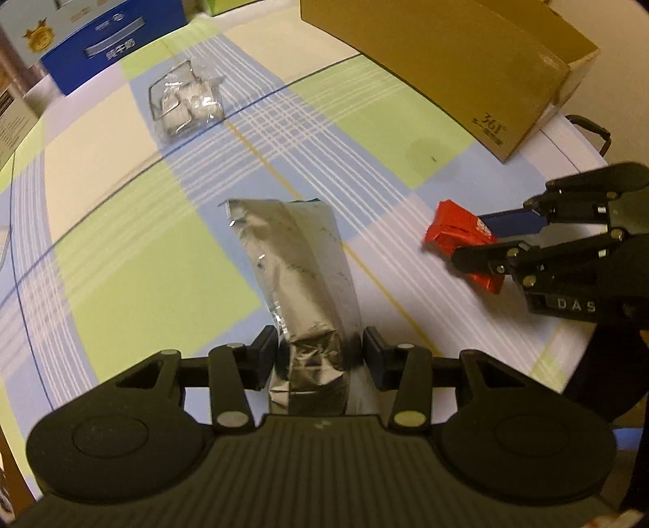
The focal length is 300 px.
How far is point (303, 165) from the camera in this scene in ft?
0.789

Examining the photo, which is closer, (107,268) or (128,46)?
(107,268)

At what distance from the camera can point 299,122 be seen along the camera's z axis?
0.258m

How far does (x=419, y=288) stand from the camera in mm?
206

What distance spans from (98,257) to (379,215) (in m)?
0.238

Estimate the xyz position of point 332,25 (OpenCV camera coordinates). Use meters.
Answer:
(0.013, -0.299, 0.303)

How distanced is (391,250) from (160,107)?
0.283 metres

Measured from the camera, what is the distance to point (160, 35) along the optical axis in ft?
1.055

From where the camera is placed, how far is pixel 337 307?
0.115 meters

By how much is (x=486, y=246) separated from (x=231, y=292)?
16.7cm

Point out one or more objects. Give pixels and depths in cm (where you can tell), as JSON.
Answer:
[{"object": "crumpled clear plastic wrapper", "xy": [187, 102]}, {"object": "silver foil pouch", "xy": [296, 260], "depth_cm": 11.3}, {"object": "blue milk carton box", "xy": [93, 49]}, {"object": "open brown cardboard box", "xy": [467, 61], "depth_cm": 20.1}]

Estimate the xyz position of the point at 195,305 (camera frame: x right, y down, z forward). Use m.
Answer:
(-0.090, 0.032, 0.199)

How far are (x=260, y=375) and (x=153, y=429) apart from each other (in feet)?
0.168

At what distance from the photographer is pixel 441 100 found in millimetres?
261

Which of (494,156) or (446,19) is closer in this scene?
(446,19)

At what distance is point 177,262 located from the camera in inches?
8.26

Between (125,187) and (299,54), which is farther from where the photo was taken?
(299,54)

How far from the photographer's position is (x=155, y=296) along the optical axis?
20.0cm
